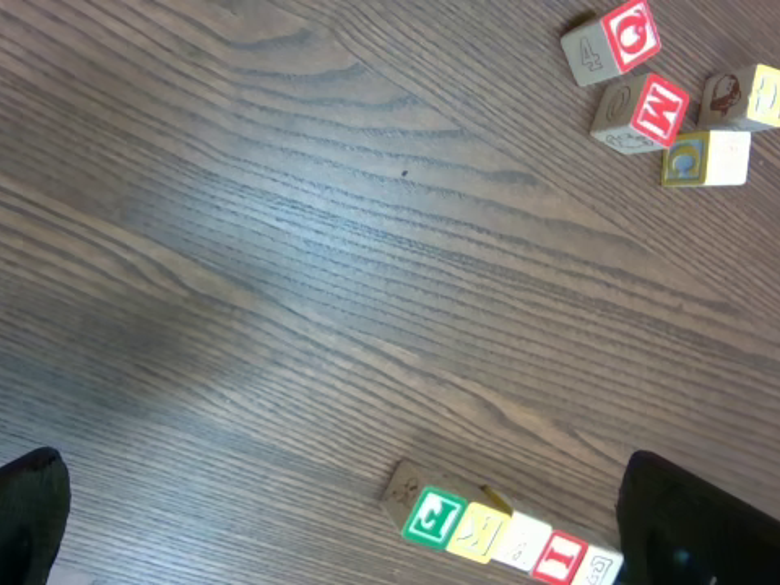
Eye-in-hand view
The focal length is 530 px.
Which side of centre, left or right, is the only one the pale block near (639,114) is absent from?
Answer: left
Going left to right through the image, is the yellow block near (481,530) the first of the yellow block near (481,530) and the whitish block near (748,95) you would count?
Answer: yes
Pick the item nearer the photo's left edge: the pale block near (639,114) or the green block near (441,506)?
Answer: the green block
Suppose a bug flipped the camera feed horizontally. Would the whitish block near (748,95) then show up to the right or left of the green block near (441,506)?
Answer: left
